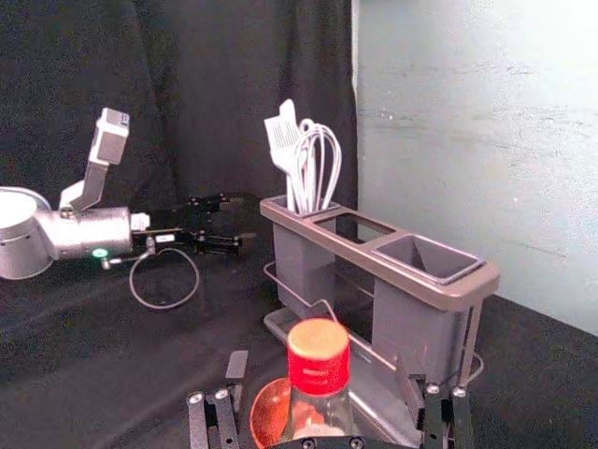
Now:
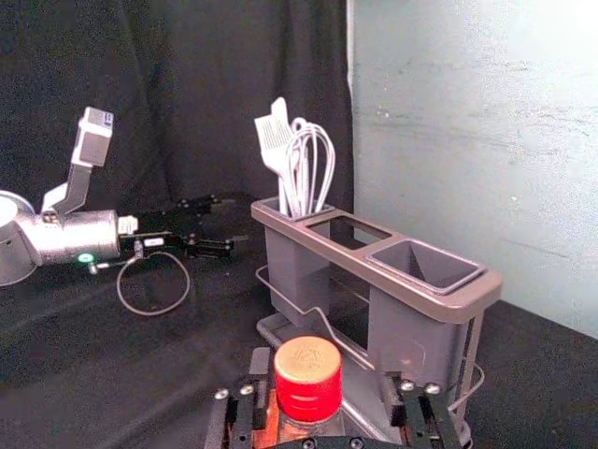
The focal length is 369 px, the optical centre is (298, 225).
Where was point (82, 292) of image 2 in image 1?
[95, 286]
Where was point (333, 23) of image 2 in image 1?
[338, 27]
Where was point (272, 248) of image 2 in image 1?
[280, 244]
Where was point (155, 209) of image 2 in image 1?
[166, 206]
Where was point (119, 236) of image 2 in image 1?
[132, 232]
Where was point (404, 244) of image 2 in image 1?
[407, 239]
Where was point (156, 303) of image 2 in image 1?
[166, 297]
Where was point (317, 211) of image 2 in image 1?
[323, 209]
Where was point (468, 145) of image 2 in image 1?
[470, 147]
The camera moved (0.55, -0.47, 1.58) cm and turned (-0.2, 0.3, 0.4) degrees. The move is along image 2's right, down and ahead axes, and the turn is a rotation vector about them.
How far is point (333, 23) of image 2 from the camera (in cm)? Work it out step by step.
Same point in image 1: (338, 27)
Lens distortion: small
Without the rotation = (338, 27) rotated by (0.2, -0.3, -0.4) degrees = (335, 25)
Parallax in x = 335 - 333 = 2 px, too small to triangulate
Estimated depth ≈ 87.4 cm
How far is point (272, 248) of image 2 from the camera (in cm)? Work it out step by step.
Same point in image 1: (280, 244)
Lens distortion: small
Without the rotation = (280, 244) rotated by (0.2, -0.3, -0.4) degrees = (278, 243)
Parallax in x = 278 - 272 = 6 px, too small to triangulate
Estimated depth ≈ 37.7 cm
